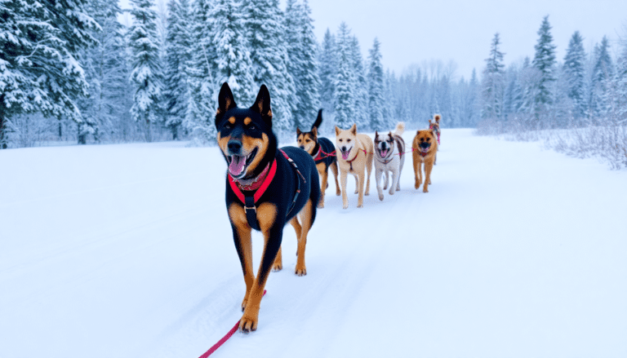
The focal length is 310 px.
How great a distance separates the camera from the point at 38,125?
2303 centimetres

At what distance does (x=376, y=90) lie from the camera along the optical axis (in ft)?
149

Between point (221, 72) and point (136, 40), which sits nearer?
point (221, 72)

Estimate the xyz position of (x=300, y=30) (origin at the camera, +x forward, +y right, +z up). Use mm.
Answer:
(29953, -1230, 14437)

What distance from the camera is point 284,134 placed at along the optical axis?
77.0ft

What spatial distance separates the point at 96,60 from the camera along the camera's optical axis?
27.6 m

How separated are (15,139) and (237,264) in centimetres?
2047

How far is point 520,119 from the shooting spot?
2855 cm

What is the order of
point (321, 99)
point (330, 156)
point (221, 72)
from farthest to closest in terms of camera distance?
point (321, 99)
point (221, 72)
point (330, 156)

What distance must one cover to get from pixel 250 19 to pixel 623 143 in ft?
67.2

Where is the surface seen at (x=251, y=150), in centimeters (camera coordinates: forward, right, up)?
(214, -43, 20)

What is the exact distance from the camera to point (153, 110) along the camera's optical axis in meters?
27.3

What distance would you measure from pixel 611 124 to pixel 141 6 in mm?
30181

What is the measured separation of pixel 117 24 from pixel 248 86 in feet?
60.9

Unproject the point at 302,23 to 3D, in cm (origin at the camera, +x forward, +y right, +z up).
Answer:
(3009, -108, 1522)

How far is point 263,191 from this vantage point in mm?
2250

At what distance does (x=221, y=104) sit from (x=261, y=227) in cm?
101

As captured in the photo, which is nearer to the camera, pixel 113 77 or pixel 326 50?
pixel 113 77

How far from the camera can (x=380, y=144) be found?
6.05 m

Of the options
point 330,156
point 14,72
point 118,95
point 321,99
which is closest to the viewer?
point 330,156

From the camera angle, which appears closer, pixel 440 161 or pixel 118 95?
pixel 440 161

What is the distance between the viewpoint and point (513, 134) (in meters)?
21.3

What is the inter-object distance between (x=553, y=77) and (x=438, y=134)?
28.1 m
